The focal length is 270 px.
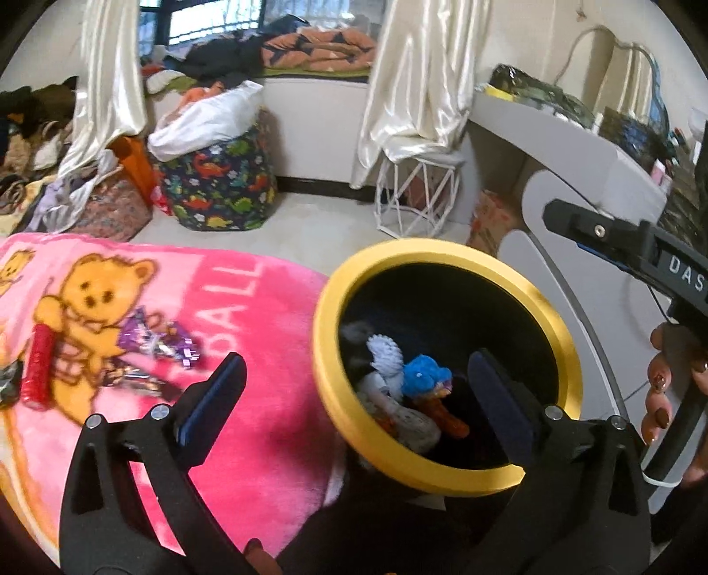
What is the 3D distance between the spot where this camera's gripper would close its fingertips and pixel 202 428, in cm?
8.0

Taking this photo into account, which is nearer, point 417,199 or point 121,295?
point 121,295

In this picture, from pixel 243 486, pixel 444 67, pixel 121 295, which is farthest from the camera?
pixel 444 67

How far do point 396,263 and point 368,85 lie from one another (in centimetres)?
97.7

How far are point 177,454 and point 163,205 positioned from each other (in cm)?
153.6

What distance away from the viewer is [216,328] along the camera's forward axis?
21.3 cm

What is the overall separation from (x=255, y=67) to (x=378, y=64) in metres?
0.57

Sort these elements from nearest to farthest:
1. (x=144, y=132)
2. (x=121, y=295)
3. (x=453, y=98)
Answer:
(x=121, y=295)
(x=453, y=98)
(x=144, y=132)

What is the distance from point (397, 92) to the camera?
0.95 meters

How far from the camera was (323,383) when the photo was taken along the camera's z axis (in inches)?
6.59

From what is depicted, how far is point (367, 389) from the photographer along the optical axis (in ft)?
1.22

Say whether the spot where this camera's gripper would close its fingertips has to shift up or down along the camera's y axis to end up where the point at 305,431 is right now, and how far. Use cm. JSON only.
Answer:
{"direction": "down", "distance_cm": 7.9}

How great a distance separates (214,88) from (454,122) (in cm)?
98.1

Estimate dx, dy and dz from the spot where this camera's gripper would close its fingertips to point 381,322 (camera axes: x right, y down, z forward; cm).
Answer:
(3.5, 1.8, 21.0)

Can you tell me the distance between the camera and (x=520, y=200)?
1026 mm

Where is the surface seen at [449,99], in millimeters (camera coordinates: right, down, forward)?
(370, -700, 835)

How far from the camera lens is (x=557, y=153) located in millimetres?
470

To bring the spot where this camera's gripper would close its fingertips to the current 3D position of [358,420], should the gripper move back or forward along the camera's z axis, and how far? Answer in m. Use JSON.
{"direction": "forward", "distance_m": 0.021}

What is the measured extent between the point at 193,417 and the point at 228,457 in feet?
0.39

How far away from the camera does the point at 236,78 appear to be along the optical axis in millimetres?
882

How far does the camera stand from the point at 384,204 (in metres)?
1.27

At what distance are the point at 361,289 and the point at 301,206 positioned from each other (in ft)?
3.81

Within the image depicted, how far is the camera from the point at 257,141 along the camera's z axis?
0.93 metres

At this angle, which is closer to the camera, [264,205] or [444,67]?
[444,67]

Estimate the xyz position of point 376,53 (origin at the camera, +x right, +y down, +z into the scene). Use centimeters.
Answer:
(9.0, -89.5, 79.3)

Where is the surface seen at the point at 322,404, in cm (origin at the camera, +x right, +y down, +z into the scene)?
(-2.5, 10.0, 20.3)

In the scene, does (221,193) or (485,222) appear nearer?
(221,193)
